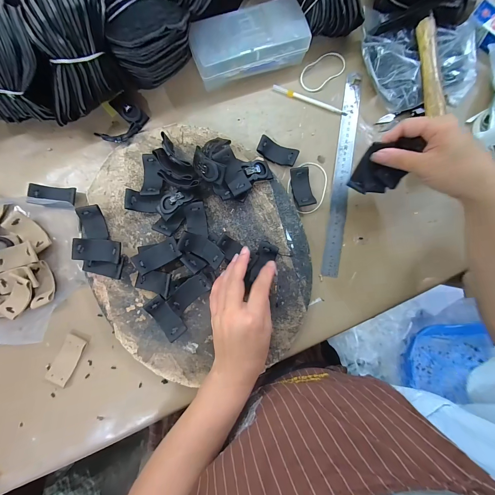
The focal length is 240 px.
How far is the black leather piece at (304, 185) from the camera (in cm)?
34.2
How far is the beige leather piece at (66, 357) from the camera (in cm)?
31.0
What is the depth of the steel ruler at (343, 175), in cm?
35.2
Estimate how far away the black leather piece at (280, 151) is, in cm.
34.5
